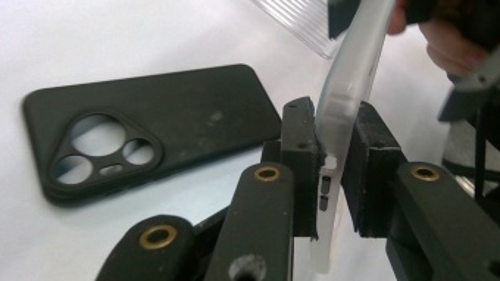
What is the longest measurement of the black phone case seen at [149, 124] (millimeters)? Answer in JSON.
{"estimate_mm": 160}

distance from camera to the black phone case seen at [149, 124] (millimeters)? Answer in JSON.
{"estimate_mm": 213}

